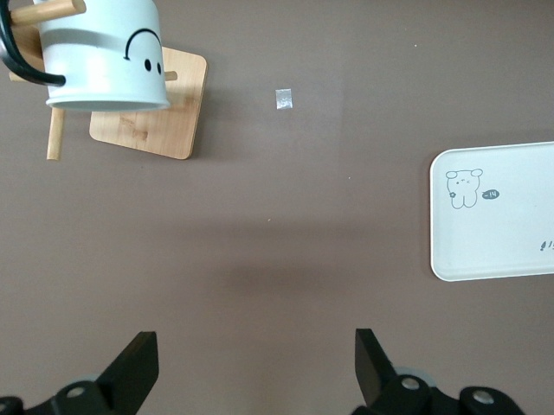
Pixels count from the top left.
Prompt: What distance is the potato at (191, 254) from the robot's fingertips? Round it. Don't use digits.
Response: Not in view

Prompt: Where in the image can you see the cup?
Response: (100, 60)

